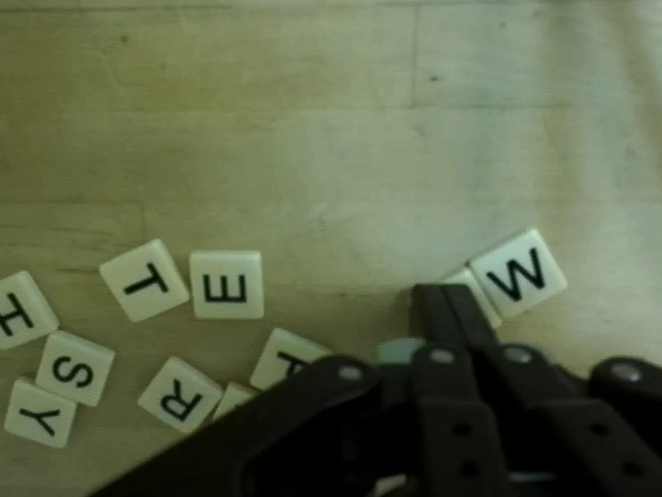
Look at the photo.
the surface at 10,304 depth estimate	17.8 cm
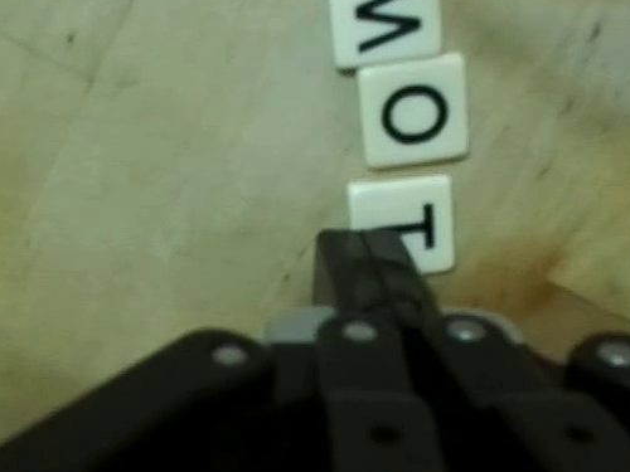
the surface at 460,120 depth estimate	17.0 cm
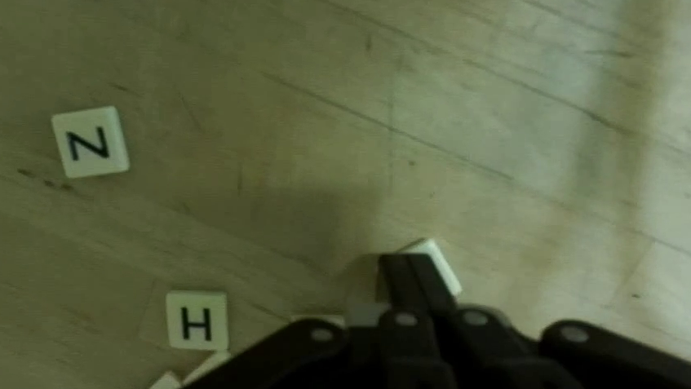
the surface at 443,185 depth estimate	17.0 cm
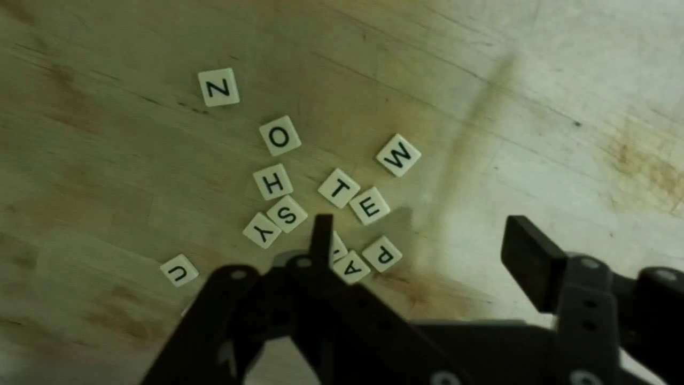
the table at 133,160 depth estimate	23.7 cm
